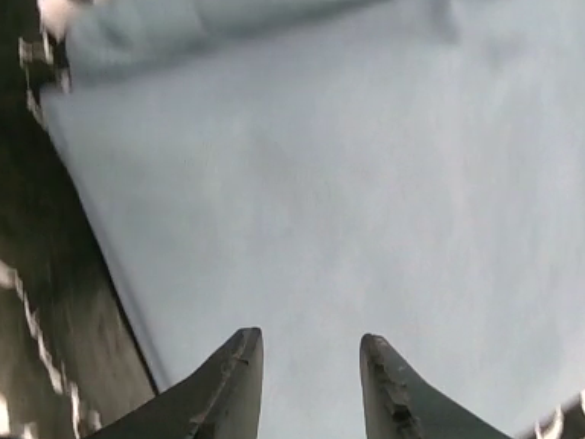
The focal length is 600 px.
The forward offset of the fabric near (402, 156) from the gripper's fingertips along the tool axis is 9.7 cm.
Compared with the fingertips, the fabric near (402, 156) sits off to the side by 3.3 cm to the right.
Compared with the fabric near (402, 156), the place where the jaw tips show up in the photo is lower.
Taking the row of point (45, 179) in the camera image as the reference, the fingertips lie below it.
